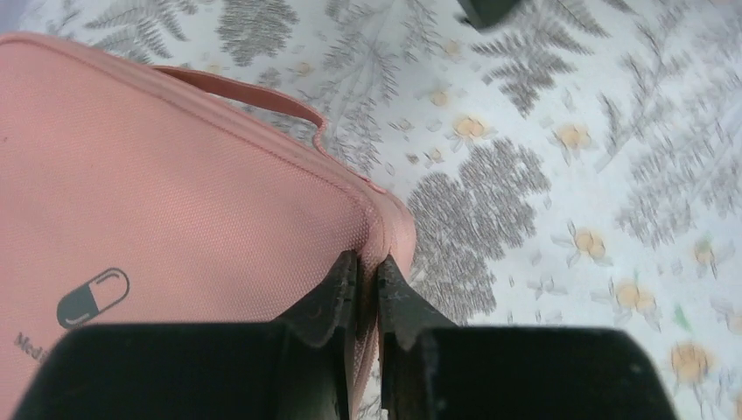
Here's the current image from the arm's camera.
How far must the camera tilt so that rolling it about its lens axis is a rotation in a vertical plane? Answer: Approx. 76°
